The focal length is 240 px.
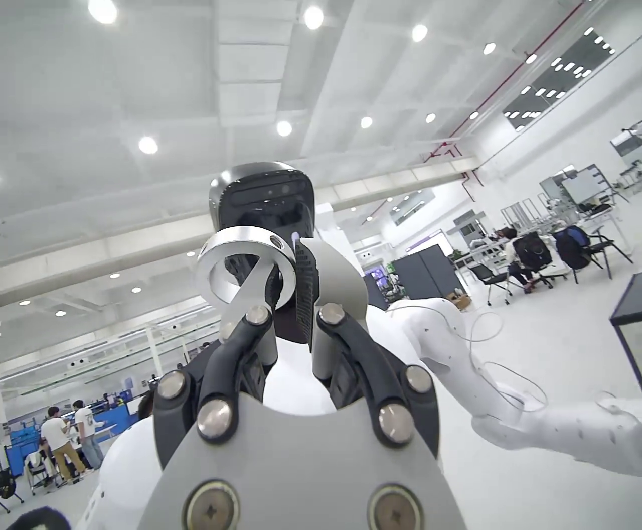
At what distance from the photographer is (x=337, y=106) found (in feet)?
12.40

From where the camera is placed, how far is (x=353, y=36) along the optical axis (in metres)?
2.90

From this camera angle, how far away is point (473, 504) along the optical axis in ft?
3.69

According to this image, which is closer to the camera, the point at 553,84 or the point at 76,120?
the point at 76,120

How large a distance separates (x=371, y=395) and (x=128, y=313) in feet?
22.38

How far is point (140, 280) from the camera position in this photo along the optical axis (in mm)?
5037

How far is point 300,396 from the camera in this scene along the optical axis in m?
0.28

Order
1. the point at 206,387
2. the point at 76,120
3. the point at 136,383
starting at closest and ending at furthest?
the point at 206,387 < the point at 76,120 < the point at 136,383

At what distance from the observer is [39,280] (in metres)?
3.55

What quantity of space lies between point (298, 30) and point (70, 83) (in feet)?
8.34

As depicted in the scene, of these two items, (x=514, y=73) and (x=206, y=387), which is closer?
(x=206, y=387)

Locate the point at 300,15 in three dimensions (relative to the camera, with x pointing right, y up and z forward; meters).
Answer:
(-0.092, 2.743, 2.551)

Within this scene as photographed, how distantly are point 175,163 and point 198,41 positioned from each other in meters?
1.69

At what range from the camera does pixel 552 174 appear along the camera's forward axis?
4.07 m

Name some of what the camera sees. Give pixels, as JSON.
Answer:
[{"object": "metal ring", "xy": [228, 241]}]

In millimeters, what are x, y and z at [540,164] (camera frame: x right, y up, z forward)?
(4436, 1782, 4218)

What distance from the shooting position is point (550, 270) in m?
2.79

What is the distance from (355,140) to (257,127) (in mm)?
1999
